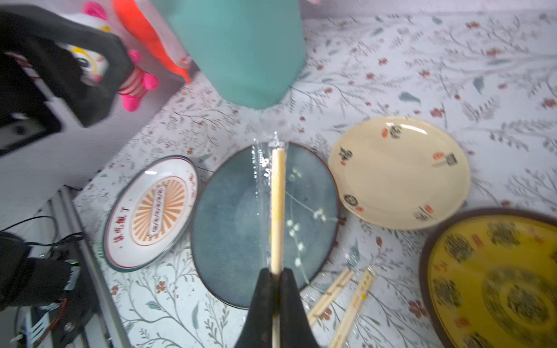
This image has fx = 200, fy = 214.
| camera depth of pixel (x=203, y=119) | 46.5 centimeters. |
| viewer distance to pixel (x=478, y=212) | 19.5 centimeters. |
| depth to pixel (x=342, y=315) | 20.2 centimeters. |
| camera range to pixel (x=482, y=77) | 28.0 centimeters. |
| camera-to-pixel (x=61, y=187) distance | 53.6 centimeters. |
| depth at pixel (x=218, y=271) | 25.0 centimeters. |
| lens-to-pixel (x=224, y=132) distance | 41.4 centimeters. |
